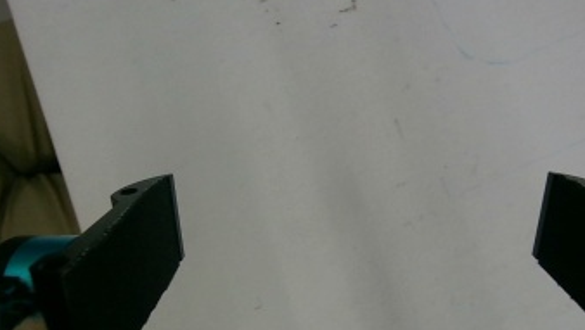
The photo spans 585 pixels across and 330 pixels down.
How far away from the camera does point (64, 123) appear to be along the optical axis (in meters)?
0.289

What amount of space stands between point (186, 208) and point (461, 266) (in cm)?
19.6

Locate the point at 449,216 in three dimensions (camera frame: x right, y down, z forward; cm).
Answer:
(10.9, 3.6, 25.5)

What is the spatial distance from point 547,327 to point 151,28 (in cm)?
35.4

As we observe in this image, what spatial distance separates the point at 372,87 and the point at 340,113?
31 millimetres

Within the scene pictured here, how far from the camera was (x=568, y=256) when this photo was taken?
3.25 inches

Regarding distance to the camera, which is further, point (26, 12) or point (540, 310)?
point (26, 12)

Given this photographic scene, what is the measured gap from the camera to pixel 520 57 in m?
0.261

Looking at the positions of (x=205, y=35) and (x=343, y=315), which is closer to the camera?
(x=343, y=315)

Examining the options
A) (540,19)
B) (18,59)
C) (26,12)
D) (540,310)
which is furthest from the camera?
(18,59)

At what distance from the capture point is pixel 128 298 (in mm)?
77

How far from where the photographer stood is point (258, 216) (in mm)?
268

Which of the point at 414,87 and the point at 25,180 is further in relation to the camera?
the point at 25,180

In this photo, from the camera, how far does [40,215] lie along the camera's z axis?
420mm

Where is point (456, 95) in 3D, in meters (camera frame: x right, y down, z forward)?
(0.118, -0.050, 0.263)

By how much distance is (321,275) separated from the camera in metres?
0.259

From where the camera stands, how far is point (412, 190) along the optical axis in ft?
0.850

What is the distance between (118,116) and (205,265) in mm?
127

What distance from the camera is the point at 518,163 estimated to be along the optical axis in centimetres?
25.4

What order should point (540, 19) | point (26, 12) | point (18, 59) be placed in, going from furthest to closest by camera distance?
point (18, 59) > point (26, 12) > point (540, 19)

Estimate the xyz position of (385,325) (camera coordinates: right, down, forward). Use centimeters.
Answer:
(6.3, 10.9, 25.2)

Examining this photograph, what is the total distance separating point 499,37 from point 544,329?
20.7 centimetres

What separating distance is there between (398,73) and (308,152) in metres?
0.087
